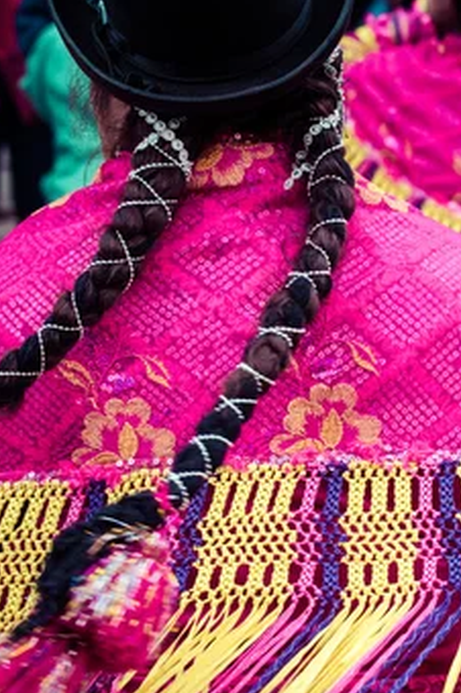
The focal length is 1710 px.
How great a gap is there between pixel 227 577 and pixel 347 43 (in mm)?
2300

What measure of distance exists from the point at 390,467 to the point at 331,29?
51 cm

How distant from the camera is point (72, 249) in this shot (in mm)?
2024

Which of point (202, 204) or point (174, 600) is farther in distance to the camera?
point (202, 204)

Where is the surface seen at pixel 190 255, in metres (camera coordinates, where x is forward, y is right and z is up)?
(1.98, -0.05, 0.10)

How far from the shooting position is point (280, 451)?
1895 mm

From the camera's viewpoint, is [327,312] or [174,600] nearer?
[174,600]

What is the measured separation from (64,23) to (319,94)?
33cm

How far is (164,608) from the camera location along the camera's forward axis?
1563 mm

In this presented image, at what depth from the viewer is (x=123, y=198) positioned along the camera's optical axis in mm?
1960

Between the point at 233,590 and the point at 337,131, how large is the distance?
564 mm

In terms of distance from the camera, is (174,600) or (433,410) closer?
(174,600)

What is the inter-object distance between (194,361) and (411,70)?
197 centimetres

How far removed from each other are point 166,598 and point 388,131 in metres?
2.25

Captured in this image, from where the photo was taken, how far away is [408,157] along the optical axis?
3.62m

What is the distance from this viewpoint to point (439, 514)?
1.85m

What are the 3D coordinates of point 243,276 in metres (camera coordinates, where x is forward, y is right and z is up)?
(1.96, 0.02, 0.08)

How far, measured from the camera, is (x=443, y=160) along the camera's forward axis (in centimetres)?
360

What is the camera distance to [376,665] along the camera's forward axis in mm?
1754

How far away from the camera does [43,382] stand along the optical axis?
6.43 ft

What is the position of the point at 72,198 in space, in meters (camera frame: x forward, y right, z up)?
(2.09, -0.19, 0.18)
